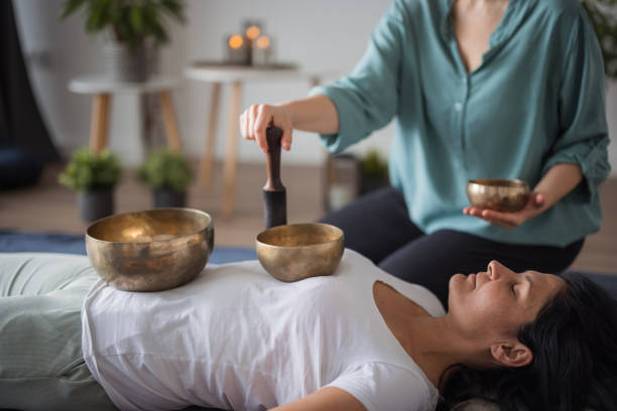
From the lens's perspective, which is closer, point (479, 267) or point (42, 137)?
point (479, 267)

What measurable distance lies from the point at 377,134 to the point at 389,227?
9.56 ft

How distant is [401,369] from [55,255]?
3.04 ft

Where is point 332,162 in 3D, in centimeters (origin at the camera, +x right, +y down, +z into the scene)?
(14, -25, 354)

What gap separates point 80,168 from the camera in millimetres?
3191

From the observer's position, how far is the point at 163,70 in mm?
4910

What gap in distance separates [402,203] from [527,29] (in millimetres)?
640

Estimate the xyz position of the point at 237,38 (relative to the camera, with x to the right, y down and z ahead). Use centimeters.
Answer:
(-40, -95, 342)

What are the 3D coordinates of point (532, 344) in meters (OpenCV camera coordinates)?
(0.42, 0.26, 1.14)

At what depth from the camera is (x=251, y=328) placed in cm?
110

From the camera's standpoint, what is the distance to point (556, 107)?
62.2 inches

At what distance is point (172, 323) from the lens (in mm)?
1110

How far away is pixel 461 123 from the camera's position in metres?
1.62

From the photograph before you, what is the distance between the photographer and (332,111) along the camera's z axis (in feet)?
5.03

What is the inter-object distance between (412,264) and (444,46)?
0.60m

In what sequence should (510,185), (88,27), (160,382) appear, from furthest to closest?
(88,27) > (510,185) > (160,382)

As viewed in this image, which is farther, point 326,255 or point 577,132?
point 577,132

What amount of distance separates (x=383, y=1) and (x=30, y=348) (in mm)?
3853

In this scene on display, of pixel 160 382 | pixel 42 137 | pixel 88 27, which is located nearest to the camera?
pixel 160 382

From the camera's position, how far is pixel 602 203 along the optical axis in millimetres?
3611

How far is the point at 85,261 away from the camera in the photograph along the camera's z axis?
144 cm

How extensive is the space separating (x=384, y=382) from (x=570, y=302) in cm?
42

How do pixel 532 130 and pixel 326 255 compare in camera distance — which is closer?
pixel 326 255
